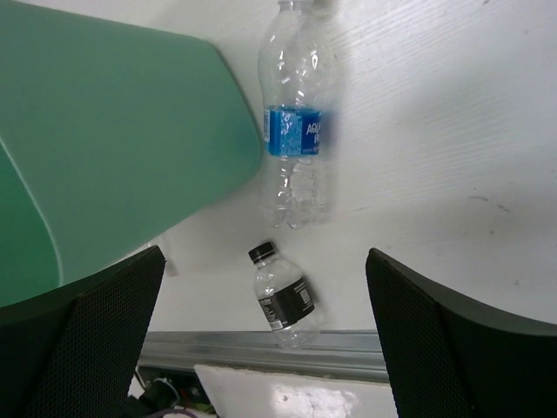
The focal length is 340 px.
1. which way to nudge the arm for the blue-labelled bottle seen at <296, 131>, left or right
right
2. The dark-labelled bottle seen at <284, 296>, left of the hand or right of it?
It's right for the dark-labelled bottle seen at <284, 296>.
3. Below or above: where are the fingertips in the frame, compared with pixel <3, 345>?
In the frame, the fingertips are above pixel <3, 345>.
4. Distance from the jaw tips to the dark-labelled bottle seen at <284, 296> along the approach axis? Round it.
4 in in the pointing direction.
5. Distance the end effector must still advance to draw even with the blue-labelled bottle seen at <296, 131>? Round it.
Close to 7 in.
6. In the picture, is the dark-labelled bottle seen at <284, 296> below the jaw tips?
Yes.
